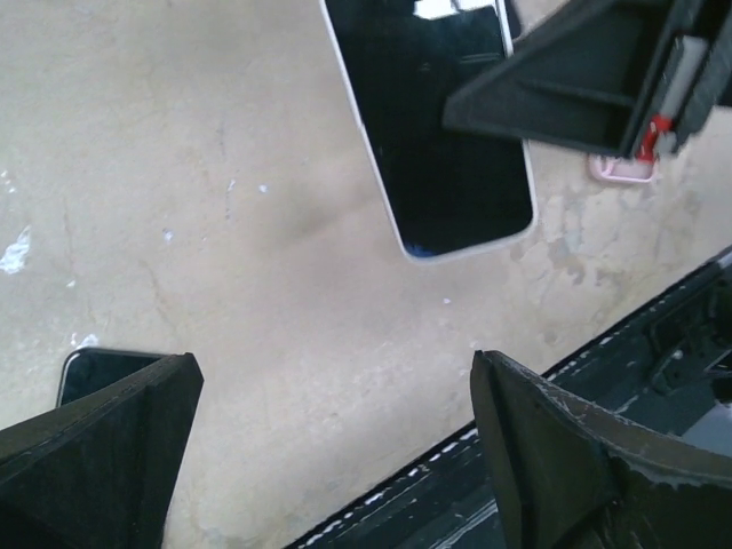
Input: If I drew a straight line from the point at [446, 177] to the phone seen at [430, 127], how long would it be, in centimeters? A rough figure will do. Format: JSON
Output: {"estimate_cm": 3}
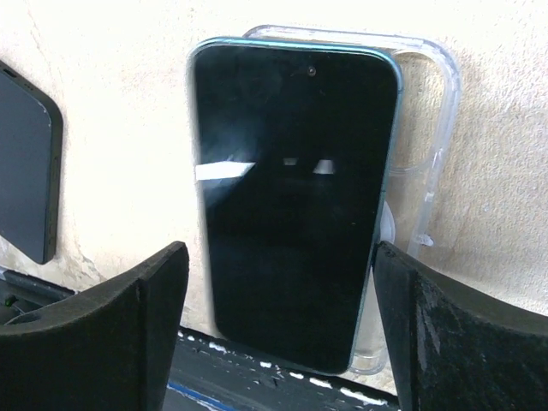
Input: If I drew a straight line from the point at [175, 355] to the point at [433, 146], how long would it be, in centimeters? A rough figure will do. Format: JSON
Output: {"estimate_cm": 23}
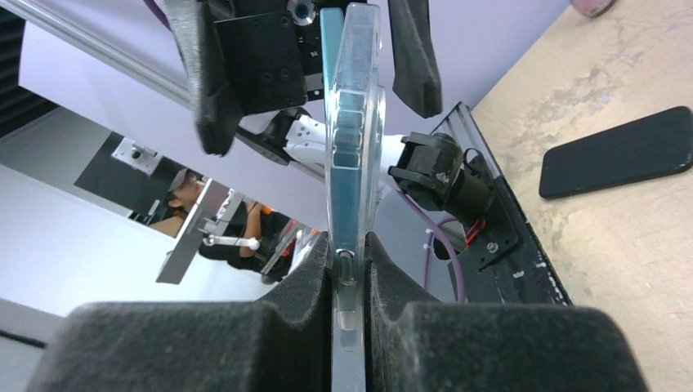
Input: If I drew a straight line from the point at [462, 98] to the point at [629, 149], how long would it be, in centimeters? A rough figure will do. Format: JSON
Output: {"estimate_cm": 40}
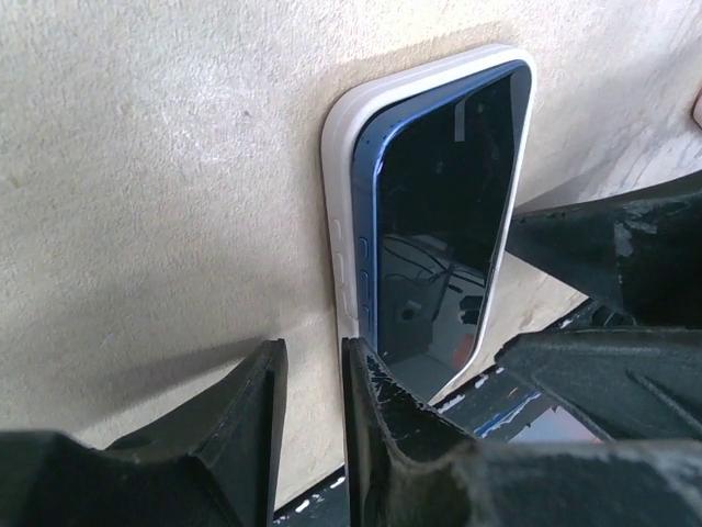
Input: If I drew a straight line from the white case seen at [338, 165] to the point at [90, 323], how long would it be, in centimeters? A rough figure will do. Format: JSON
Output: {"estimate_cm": 7}
